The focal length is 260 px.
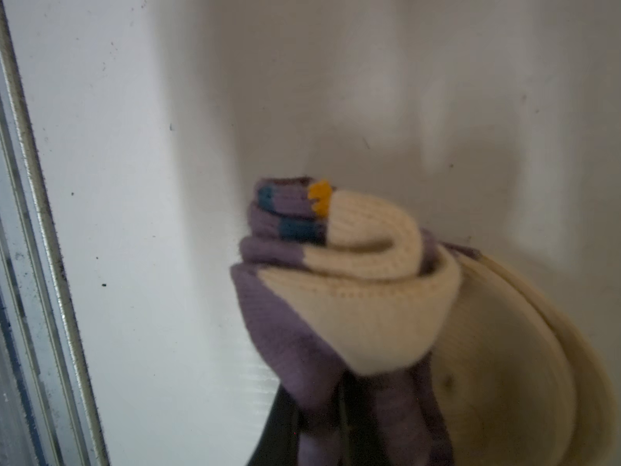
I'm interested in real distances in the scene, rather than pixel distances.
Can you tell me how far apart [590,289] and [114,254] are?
0.696 feet

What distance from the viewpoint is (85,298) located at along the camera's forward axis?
6.47 inches

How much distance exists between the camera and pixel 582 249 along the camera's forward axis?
8.2 centimetres

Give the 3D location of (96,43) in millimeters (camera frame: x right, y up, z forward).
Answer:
(-106, 88, 130)

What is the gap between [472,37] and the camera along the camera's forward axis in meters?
0.081

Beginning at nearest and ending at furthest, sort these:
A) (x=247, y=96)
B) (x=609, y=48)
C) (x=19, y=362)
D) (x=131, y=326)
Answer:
(x=609, y=48) → (x=247, y=96) → (x=131, y=326) → (x=19, y=362)

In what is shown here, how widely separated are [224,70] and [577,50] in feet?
0.399

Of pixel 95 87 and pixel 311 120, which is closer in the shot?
pixel 311 120

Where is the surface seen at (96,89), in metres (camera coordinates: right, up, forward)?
(-0.109, 0.069, 0.134)

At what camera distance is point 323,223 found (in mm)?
61

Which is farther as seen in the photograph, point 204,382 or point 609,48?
point 204,382

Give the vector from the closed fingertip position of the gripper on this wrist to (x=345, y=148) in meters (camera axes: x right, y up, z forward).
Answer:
(0.012, 0.079, 0.004)

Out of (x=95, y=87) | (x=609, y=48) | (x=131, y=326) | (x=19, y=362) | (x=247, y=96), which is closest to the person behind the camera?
(x=609, y=48)

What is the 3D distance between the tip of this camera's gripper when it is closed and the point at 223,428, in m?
0.086

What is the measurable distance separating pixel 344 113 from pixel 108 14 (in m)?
0.125

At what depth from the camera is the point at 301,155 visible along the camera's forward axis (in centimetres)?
10.6

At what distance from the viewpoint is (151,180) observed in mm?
132

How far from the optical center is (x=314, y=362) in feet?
0.222

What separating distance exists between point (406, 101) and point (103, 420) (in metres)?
0.249

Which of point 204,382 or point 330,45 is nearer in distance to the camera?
point 330,45

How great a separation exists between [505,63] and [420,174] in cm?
4.0

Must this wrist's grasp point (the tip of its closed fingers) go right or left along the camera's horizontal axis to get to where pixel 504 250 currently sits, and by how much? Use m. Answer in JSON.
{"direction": "right", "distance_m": 0.066}

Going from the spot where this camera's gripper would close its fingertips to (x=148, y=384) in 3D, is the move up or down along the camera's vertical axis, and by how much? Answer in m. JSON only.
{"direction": "down", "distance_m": 0.035}

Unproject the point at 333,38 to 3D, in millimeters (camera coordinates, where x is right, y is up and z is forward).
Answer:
(8, 67, 94)

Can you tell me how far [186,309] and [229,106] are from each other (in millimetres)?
97

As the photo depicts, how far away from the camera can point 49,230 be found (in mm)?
164

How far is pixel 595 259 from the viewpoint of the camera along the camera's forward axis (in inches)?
3.19
